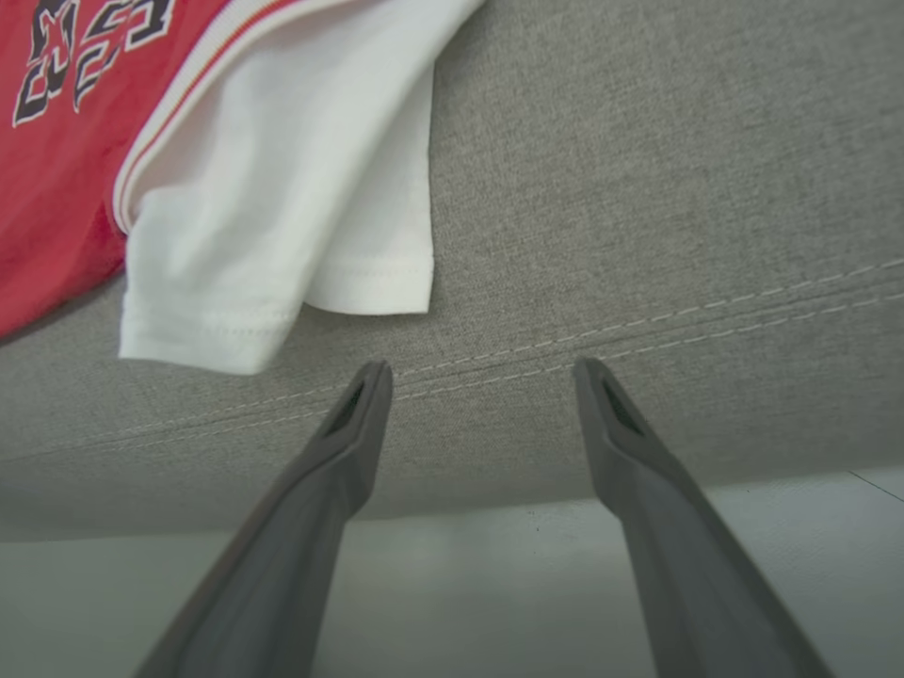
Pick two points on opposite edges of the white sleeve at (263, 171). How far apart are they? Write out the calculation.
Actual size ≈ 7.5 cm
Endpoints: (155, 153), (428, 200)
Size in the image = √((428 - 155)² + (200 - 153)²) = 277 px
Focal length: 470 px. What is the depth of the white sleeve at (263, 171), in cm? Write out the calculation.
Depth = focal length · actual size / size in the image = 470 · 7.5 / 277 = 12.7 cm
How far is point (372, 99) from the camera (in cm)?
12.1
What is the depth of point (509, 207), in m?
0.126
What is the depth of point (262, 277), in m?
0.124
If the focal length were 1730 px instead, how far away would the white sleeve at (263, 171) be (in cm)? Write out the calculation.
Depth = focal length · actual size / size in the image = 1730 · 7.5 / 277 = 46.8 cm
